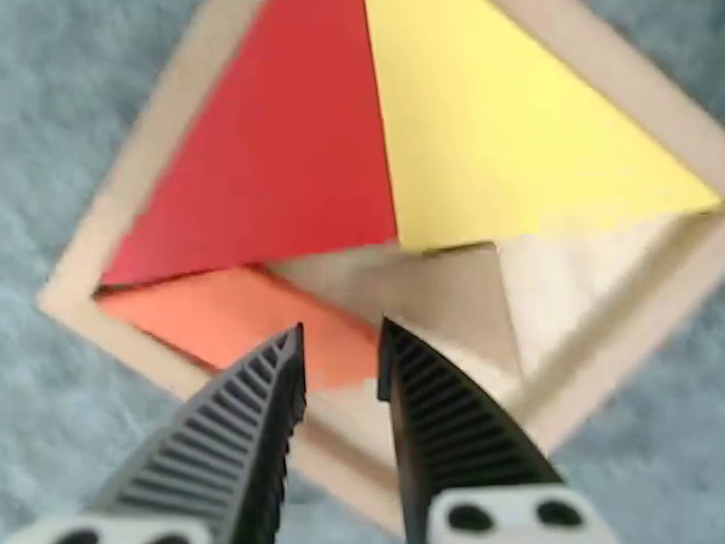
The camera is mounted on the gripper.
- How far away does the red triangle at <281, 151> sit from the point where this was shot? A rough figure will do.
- 11 cm
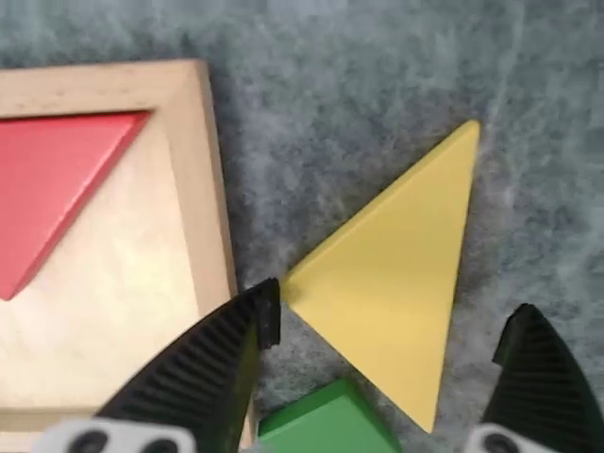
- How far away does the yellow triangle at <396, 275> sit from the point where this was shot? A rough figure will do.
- 11 cm
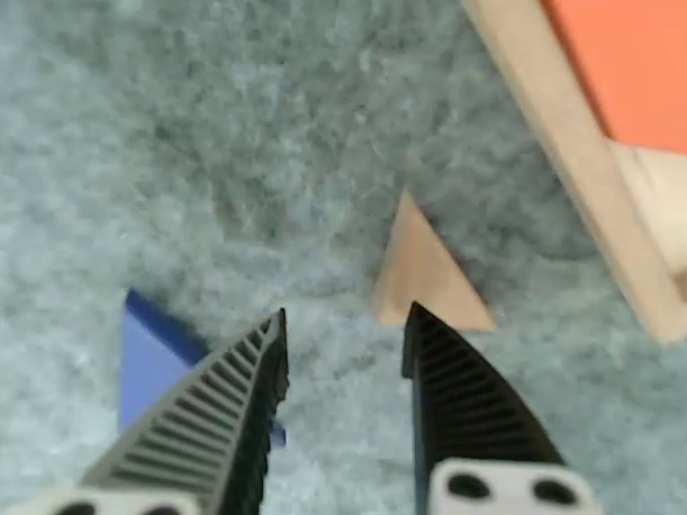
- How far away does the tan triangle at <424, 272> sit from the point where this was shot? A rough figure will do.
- 13 cm
